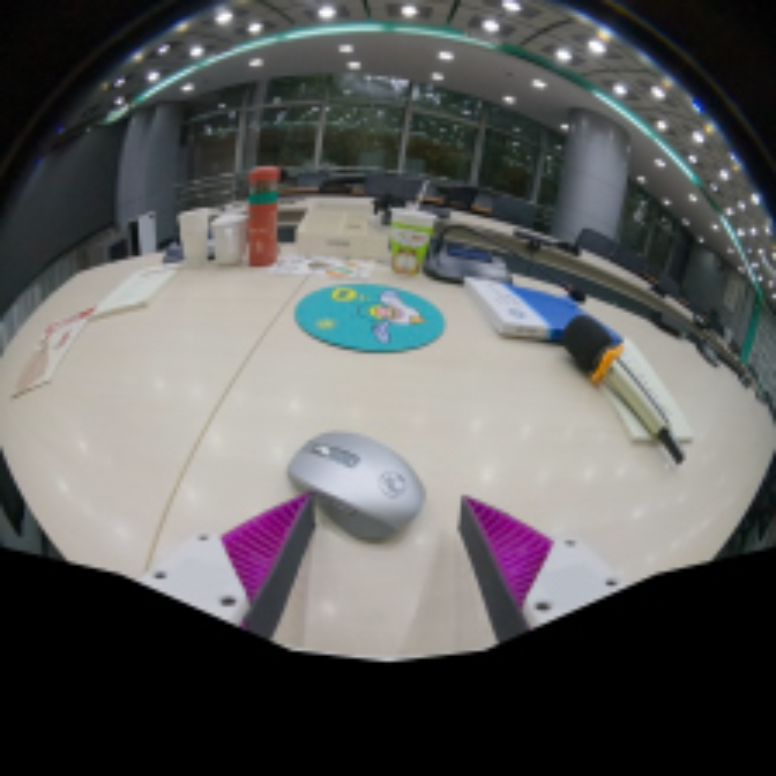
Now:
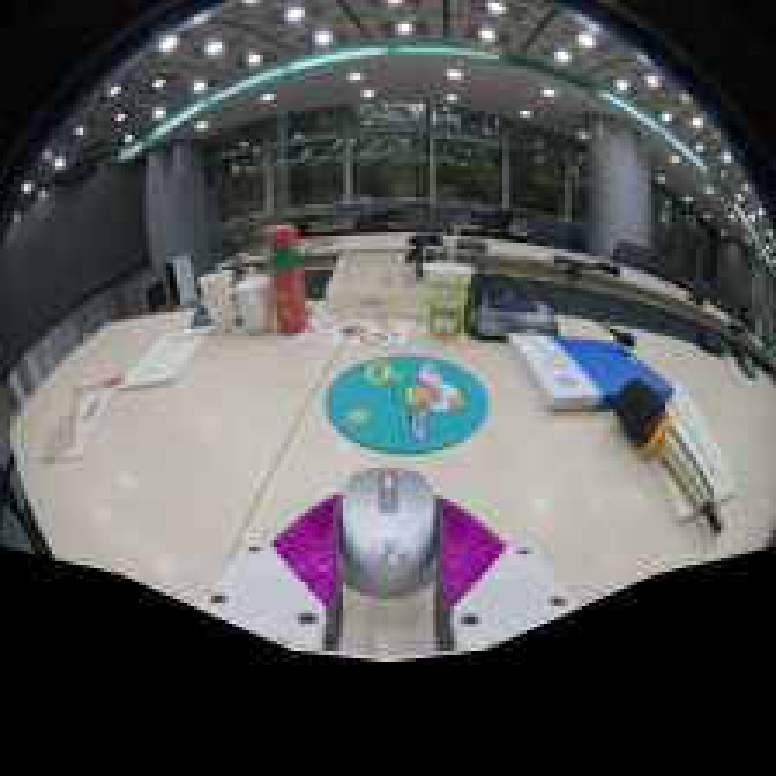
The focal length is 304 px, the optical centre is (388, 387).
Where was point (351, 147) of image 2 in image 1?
[326, 115]
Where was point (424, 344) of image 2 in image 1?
[386, 278]
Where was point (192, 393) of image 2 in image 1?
[164, 311]
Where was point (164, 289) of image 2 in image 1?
[126, 246]
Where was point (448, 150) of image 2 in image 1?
[423, 126]
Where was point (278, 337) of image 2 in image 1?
[248, 269]
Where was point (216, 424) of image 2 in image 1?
[189, 332]
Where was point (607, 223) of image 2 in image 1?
[575, 210]
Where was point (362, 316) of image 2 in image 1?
[327, 255]
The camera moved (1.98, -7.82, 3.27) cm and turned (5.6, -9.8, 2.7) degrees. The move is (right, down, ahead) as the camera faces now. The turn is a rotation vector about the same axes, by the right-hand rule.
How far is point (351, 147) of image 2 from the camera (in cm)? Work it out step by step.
Match in image 1: (326, 115)
Lens distortion: too large to triangulate
Depth by eye ≈ 381.9 cm
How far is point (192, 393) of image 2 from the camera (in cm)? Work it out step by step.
Match in image 1: (164, 311)
Lens distortion: too large to triangulate
Depth by eye ≈ 43.0 cm
